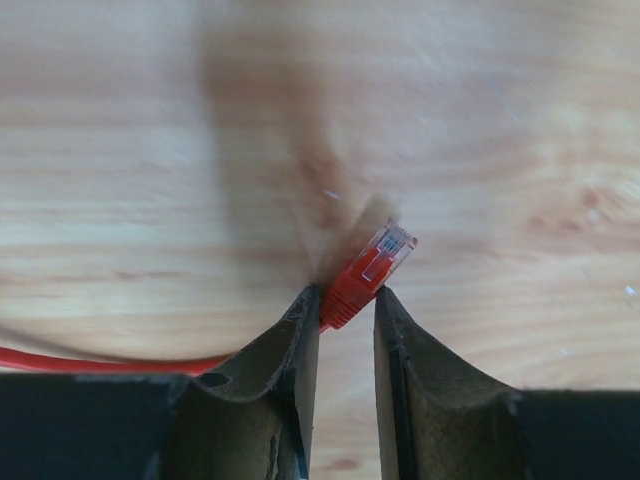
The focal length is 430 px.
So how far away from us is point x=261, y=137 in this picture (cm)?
around 11.5 centimetres

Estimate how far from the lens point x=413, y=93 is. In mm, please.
around 112 millimetres

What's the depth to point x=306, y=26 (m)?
around 0.100 metres

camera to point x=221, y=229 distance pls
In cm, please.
around 13.1 centimetres

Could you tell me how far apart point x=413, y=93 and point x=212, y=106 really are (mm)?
around 51 millimetres

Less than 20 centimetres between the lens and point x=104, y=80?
yes

